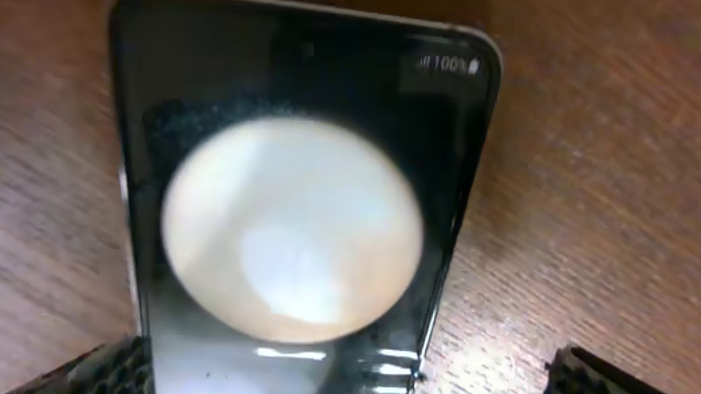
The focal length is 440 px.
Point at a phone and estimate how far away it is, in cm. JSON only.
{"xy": [330, 78], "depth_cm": 8.0}
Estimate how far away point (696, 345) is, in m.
0.12
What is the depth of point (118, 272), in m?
0.11
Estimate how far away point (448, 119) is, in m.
0.08
